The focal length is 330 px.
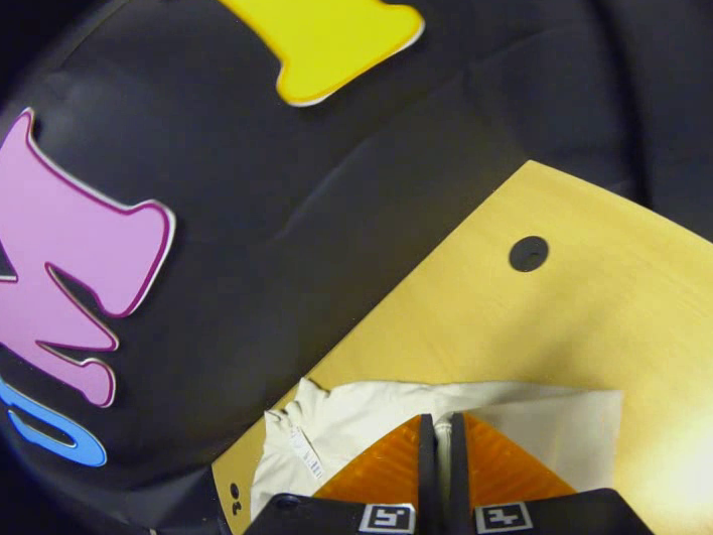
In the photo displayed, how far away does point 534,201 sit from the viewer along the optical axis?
0.402 m

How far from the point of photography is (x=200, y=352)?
0.402 meters

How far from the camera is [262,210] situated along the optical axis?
13.02 inches

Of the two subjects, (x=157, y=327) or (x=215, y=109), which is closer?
(x=215, y=109)

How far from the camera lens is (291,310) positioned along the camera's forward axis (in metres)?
0.434

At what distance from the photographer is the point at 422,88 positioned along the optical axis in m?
0.304

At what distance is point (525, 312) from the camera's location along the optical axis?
0.330 metres

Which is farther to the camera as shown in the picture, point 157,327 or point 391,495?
point 157,327

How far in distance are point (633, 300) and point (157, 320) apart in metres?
0.544

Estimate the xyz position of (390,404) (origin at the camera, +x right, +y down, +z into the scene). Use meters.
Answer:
(0.037, 0.203, 0.384)

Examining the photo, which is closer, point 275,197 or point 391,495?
point 391,495

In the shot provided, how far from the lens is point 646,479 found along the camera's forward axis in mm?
127

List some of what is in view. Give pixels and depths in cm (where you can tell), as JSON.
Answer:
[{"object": "table", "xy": [638, 329], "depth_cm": 21.6}, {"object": "sleeve", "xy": [548, 420]}]

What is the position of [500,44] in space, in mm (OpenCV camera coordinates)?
(155, -325, 281)

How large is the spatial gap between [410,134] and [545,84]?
23.1 cm

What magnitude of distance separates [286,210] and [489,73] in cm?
31.3

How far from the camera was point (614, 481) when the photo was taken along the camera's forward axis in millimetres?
149

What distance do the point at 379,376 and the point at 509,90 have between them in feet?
1.615
